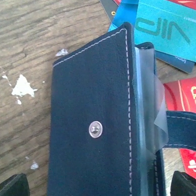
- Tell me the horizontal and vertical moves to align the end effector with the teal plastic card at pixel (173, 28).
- 7 cm to the right; 7 cm up
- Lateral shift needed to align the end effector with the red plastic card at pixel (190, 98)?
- 8 cm to the right
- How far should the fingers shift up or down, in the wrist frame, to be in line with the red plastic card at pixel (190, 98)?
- 1 cm up
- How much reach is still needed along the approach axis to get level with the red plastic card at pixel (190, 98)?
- 10 cm
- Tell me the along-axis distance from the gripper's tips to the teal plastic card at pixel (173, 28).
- 13 cm
